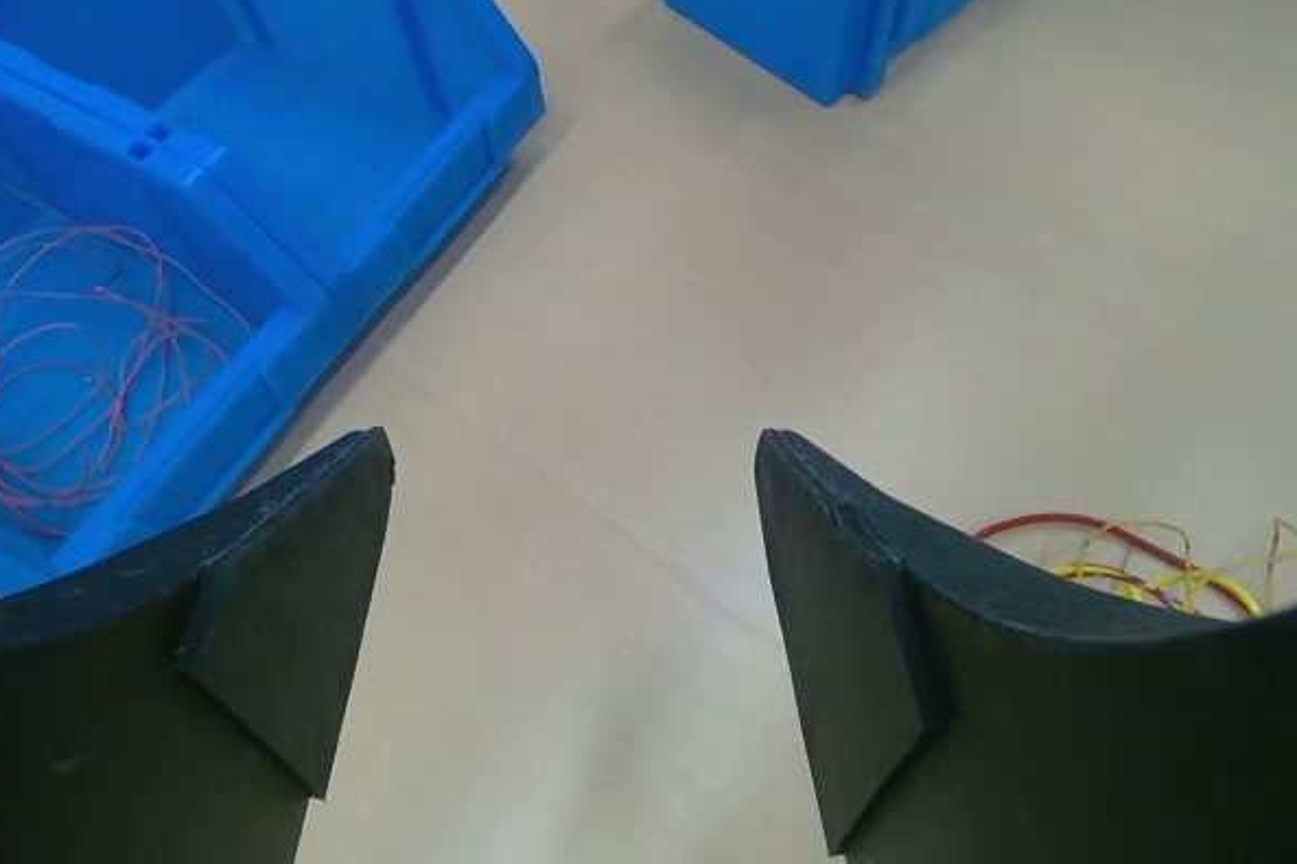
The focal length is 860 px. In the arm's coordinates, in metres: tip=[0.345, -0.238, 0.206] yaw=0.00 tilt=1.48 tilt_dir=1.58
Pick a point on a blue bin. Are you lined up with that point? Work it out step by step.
Blue bin: at (309, 49)
Where the gripper would land if lowered straight down: (651, 693)
Gap right in the picture ≈ -0.182 m
Gap up in the picture ≈ 0.345 m
Picture right, in the arm's axes = (cos(yaw), sin(yaw)) = (cos(0.00), sin(0.00)) = (1.000, 0.000)
Picture up, in the arm's axes = (-sin(yaw), cos(yaw)) = (0.000, 1.000)
Move = gap right · picture right + gap up · picture up = -0.182 · (1.000, 0.000) + 0.345 · (0.000, 1.000) = (-0.182, 0.345) m
Goal = tip + move = (0.345, -0.238) + (-0.182, 0.345) = (0.163, 0.107) m
Length of the move = √((-0.182)² + 0.345²) = 0.390 m
Lined up (within 0.02 m)? 0.390 ≥ 0.02, so no
